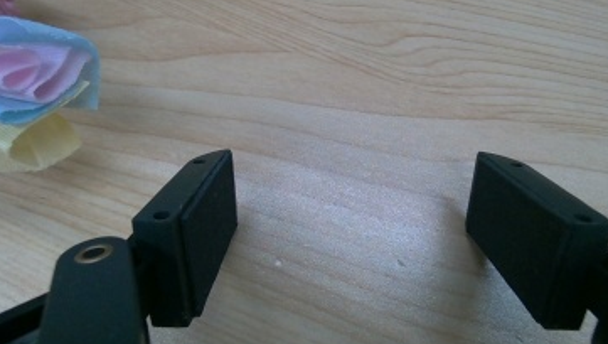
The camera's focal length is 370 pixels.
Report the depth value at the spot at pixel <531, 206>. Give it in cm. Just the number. 6.8
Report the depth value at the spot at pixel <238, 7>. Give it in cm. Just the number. 14.7
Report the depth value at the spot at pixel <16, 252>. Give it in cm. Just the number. 10.5
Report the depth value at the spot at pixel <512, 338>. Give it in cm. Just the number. 8.9
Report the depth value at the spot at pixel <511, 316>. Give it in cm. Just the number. 9.1
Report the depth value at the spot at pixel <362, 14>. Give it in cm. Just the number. 14.3
